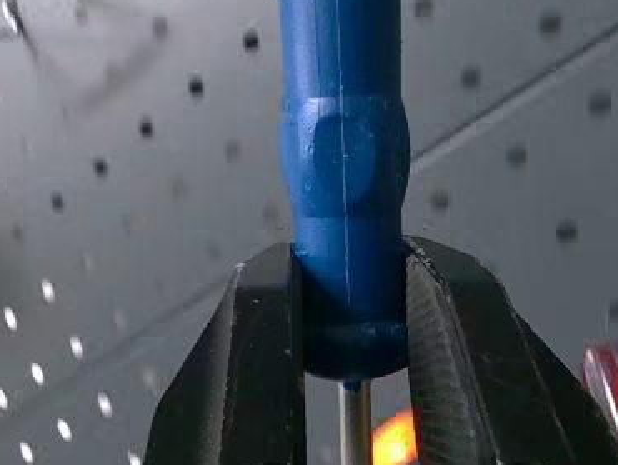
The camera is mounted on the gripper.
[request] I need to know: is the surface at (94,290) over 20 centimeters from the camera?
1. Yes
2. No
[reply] 1.
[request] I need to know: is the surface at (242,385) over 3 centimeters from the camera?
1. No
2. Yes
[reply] 2.
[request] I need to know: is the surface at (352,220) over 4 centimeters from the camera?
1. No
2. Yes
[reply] 2.
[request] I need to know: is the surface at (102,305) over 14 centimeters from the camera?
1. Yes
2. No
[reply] 1.
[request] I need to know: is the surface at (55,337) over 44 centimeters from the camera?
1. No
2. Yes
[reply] 1.
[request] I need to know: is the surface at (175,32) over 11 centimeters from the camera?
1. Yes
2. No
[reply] 1.
